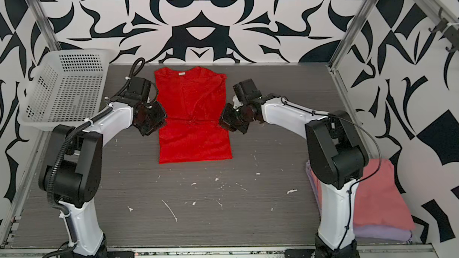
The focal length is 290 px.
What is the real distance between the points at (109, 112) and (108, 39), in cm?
61.9
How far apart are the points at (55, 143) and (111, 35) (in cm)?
71.4
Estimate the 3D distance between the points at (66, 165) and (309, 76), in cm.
105.4
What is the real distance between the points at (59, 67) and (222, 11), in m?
0.694
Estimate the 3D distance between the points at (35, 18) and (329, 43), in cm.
116.9
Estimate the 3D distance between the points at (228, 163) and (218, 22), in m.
0.548
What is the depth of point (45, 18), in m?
1.087
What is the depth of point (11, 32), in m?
0.926
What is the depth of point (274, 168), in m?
0.935
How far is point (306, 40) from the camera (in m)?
1.187
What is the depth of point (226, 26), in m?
1.148
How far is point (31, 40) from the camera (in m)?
1.040
